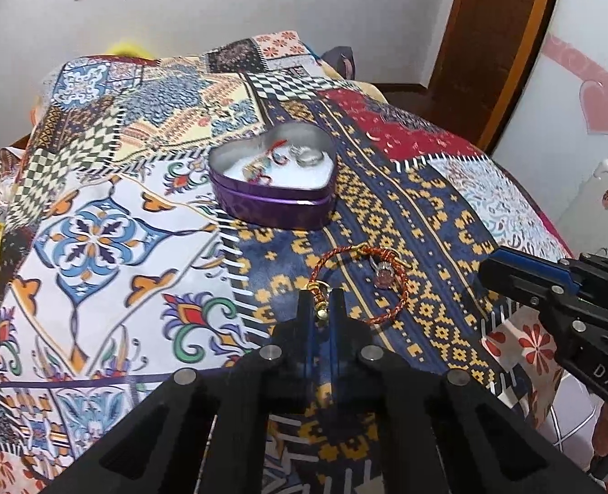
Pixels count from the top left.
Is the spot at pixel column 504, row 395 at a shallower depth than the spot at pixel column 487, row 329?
Yes

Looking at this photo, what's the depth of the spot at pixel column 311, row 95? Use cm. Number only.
33.3

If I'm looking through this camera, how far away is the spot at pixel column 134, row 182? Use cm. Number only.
21.4

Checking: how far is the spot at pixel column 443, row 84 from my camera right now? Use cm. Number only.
162.0

